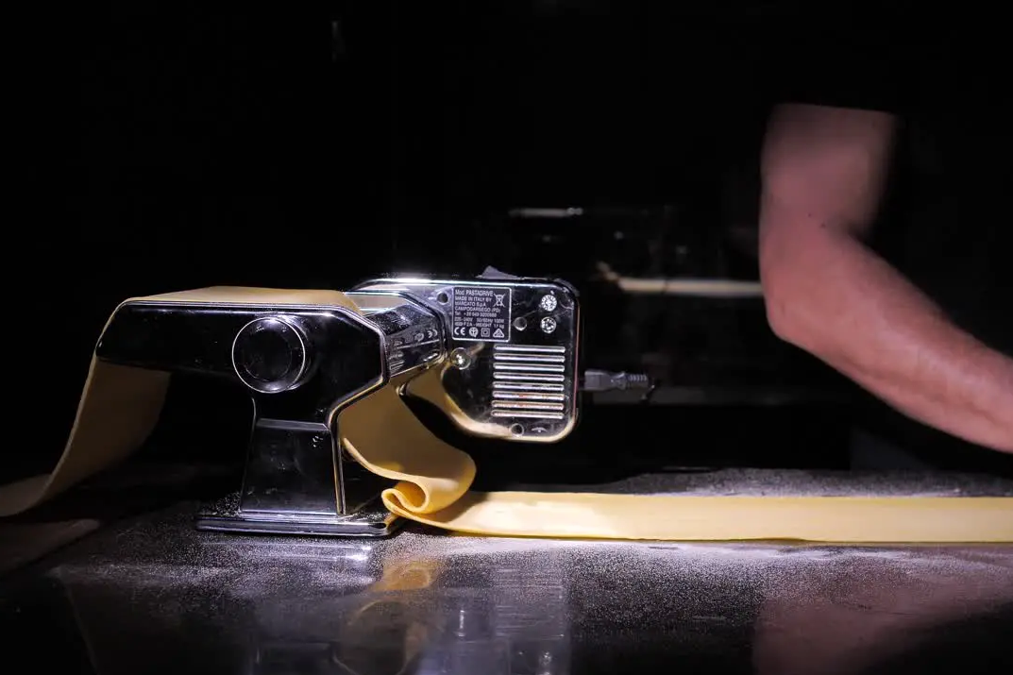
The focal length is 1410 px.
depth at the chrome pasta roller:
86.2 cm.
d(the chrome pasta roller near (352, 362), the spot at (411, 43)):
39.3 cm.
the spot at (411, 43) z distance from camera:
116.0 cm.
